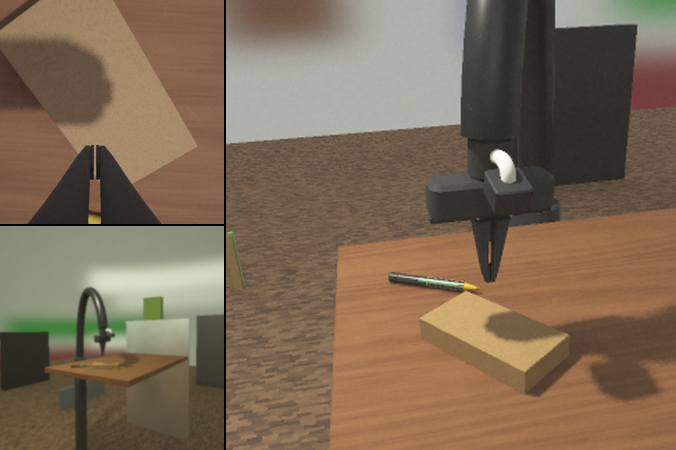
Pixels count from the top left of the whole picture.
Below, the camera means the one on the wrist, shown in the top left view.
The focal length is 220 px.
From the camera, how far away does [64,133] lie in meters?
0.158

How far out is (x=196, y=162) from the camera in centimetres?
20.6

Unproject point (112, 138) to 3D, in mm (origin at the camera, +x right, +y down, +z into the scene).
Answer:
(0, 20, 163)

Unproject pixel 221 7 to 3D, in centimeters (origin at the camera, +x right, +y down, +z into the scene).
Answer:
(8.2, -7.9, 17.3)

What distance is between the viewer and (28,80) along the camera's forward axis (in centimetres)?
14.6

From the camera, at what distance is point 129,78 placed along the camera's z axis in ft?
0.500

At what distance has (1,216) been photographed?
20.3 cm

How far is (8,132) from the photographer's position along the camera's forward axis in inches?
7.16

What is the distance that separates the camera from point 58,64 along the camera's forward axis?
0.145 metres

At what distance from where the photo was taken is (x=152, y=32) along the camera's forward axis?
17.2 centimetres

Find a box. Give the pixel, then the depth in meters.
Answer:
(96, 82), 0.151 meters
